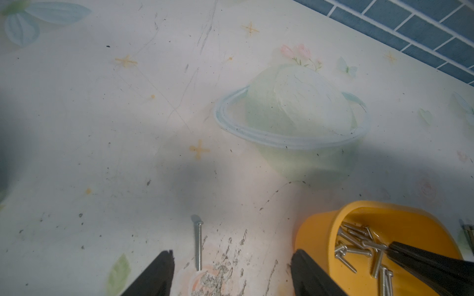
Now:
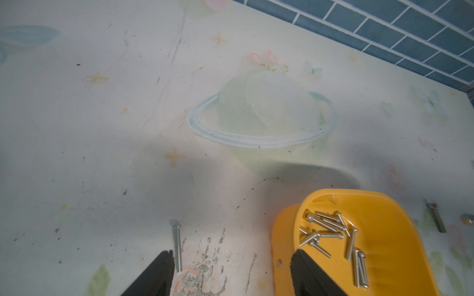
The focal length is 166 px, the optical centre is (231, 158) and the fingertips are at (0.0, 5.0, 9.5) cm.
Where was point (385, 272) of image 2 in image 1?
[413, 294]
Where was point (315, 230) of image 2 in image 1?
[341, 242]
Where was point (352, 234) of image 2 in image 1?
[381, 250]
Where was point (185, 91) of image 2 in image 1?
[213, 82]
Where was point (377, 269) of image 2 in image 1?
[406, 291]
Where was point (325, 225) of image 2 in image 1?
[352, 240]
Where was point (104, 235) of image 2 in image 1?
[125, 225]
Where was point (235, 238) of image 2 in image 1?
[256, 241]
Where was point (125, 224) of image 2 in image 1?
[147, 216]
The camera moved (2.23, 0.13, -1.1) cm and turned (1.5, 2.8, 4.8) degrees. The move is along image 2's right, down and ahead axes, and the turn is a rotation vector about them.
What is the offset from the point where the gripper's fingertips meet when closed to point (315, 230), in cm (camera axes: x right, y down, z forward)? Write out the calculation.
Same point in image 1: (341, 242)
Lens distortion: small
Corrected for the turn = (341, 242) rotated by (-1.5, -2.8, -4.8) degrees = (338, 236)
Disparity in x = 338 - 315 = 23 px
Pixels from centre = 338 - 231 = 107 px
Depth = (focal length * move right - pixels from centre * move ahead) / disparity = (166 * 2.23 - 107 * (-1.1)) / 23 = (370.18 - (-117.7)) / 23 = 487.88 / 23 = 21.2 cm
Right of the camera: about 10.7 cm
Down from the camera: about 8.6 cm
From the fingertips = (right, down, depth) - fingertips = (10.7, 8.6, 21.2) - (0.0, 5.0, 9.5) = (10.7, 3.6, 11.7) cm
Between the fingers? no
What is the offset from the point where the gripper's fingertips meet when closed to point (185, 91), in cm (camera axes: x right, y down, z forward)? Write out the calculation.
Same point in image 1: (213, 82)
Lens distortion: small
Corrected for the turn = (213, 82) rotated by (-1.5, -2.8, -4.8) degrees = (199, 89)
Disparity in x = 199 - 185 = 14 px
Pixels from centre = 199 - 231 = -32 px
Depth = (focal length * move right - pixels from centre * move ahead) / disparity = (166 * 2.23 - (-32) * (-1.1)) / 14 = (370.18 - 35.2) / 14 = 334.98 / 14 = 23.9 cm
Right of the camera: about -6.7 cm
Down from the camera: about -9.0 cm
From the fingertips = (right, down, depth) - fingertips = (-6.7, -9.0, 23.9) - (0.0, 5.0, 9.5) = (-6.7, -14.0, 14.4) cm
Between the fingers? no
